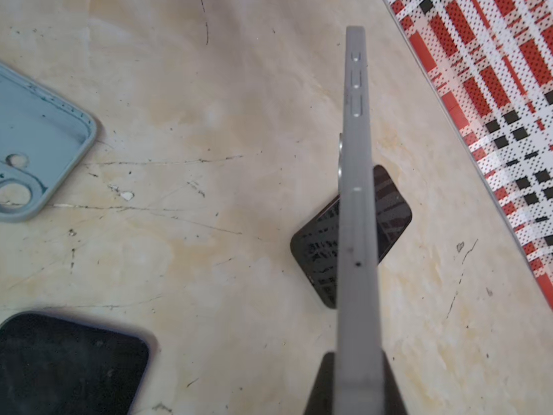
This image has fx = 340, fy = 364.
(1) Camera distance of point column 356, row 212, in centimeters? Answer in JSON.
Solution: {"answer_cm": 7.8}
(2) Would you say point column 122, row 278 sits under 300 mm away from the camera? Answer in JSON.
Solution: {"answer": true}
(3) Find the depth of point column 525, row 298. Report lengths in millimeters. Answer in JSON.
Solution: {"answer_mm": 465}
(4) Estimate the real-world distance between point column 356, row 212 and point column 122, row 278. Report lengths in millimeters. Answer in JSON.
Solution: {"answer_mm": 195}
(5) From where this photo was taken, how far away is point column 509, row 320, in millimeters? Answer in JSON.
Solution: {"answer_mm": 427}
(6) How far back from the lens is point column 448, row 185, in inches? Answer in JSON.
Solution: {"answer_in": 17.4}
